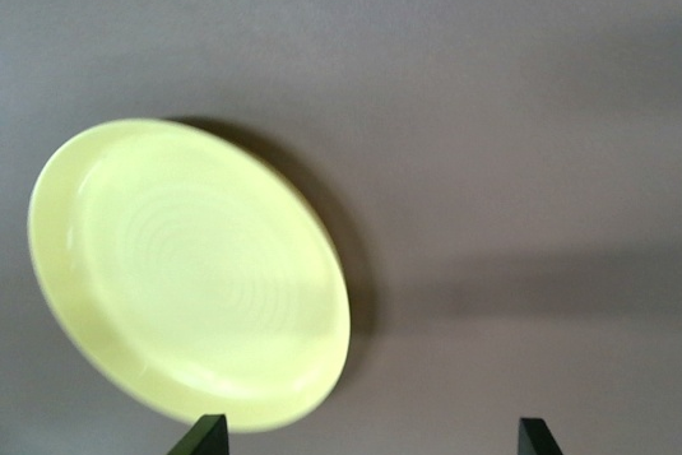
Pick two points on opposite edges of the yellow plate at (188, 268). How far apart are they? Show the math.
Real size ≈ 18.4 cm
Edges: (39, 180), (340, 369)
Size in the image = √((340 − 39)² + (369 − 180)²) = 355 px
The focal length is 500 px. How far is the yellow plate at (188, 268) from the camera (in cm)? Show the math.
Distance = focal length × real size ÷ size in the image = 500 × 18.4 ÷ 355 = 25.9 cm
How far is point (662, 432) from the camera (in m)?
0.259
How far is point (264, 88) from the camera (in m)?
0.222
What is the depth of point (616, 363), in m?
0.246
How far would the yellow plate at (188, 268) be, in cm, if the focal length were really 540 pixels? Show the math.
Distance = focal length × real size ÷ size in the image = 540 × 18.4 ÷ 355 = 28.0 cm
